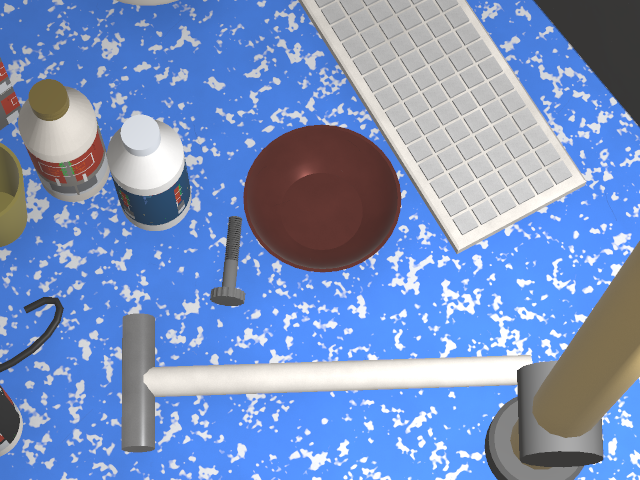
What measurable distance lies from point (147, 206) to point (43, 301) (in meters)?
0.123

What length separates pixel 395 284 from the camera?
1.257m

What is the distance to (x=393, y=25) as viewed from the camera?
4.328ft

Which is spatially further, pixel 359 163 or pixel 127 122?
pixel 359 163

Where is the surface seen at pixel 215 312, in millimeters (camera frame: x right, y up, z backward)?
(-88, -61, -1246)

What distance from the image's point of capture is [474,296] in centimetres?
125.5

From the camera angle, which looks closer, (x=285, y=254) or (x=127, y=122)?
(x=127, y=122)

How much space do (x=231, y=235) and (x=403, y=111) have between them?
0.188m

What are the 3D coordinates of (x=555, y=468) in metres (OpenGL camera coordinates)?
(0.186, -0.181, -1.172)

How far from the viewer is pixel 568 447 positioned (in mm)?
1052

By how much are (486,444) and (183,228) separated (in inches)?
12.42

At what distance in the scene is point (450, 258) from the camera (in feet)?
4.152

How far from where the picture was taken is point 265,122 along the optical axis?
1.304 meters

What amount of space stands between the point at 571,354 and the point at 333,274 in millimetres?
366

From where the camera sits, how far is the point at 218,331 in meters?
1.240

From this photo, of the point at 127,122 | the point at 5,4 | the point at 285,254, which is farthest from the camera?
the point at 5,4

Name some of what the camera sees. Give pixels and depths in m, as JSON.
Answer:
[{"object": "hammer", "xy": [280, 377], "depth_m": 1.202}]

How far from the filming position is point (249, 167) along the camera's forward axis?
4.231ft
